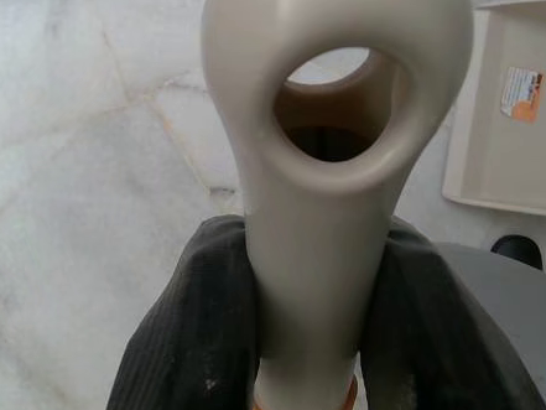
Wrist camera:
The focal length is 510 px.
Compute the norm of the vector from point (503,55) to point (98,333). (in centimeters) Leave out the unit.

62.9

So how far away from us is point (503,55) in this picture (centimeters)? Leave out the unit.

63.0

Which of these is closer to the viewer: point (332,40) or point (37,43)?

point (332,40)

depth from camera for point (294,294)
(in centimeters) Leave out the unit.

7.5

